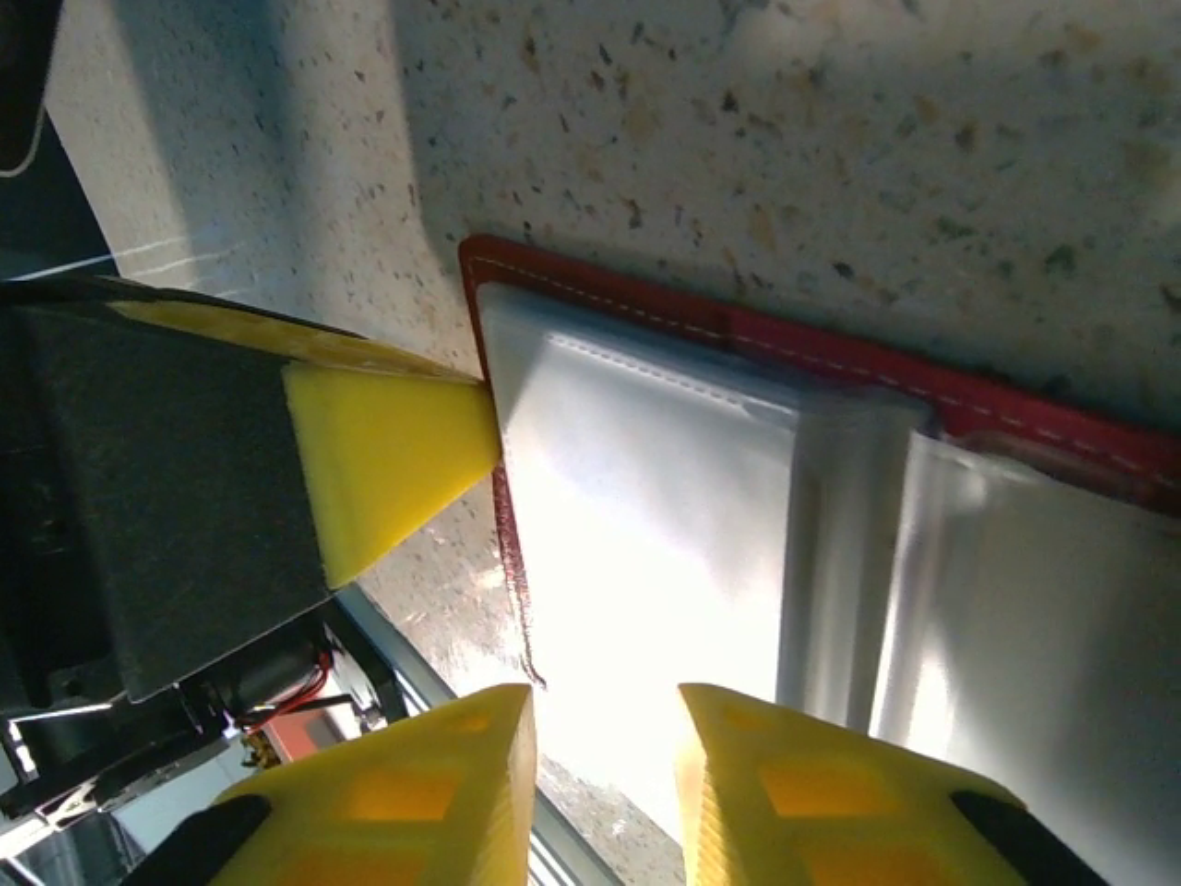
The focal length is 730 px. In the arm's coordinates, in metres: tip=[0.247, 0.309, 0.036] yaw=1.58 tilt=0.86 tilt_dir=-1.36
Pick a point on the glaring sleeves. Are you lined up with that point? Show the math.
Glaring sleeves: at (646, 478)
Where the gripper would land if lowered vertically: (699, 644)
Offset right in the image ≈ -0.012 m
Offset up in the image ≈ 0.023 m
Image right, in the arm's axes = (cos(yaw), sin(yaw)) = (cos(1.58), sin(1.58)) = (-0.009, 1.000)
Image up, in the arm's axes = (-sin(yaw), cos(yaw)) = (-1.000, -0.009)
Move = offset right × image right + offset up × image up = -0.012 × (-0.009, 1.000) + 0.023 × (-1.000, -0.009) = (-0.023, -0.012) m
Goal = tip + move = (0.247, 0.309) + (-0.023, -0.012) = (0.224, 0.297) m
Distance to move = √((-0.023)² + (-0.012)²) = 0.026 m
Lined up (within 0.02 m)? 0.026 ≥ 0.02, so no
